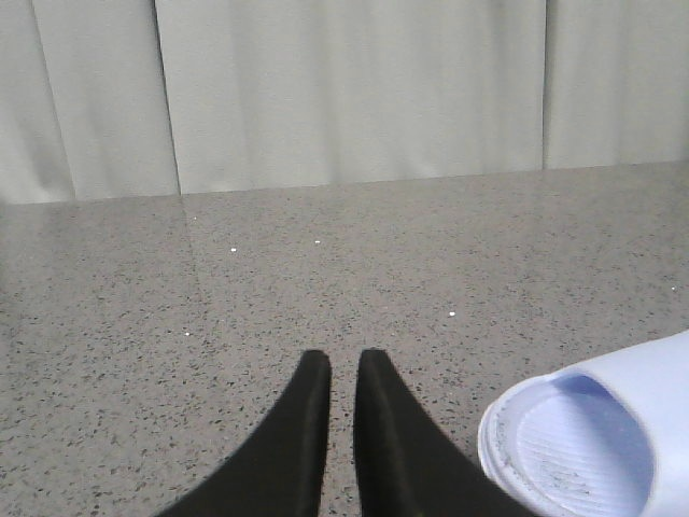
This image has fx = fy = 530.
1. In which direction and by how much should the end effector translate sideways to align with the slipper at 587,438, in cm? Return JSON. Use signs: + is right.
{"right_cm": 9.5}
2. I need the approach-axis distance from the fingertips to the slipper at 587,438. Measure in cm. Return JSON.
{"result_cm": 6.8}
3. Vertical offset of the slipper at 587,438 w.r.t. gripper axis, gripper frame. Measure in cm. Return JSON. Positive means down.
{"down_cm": 7.4}
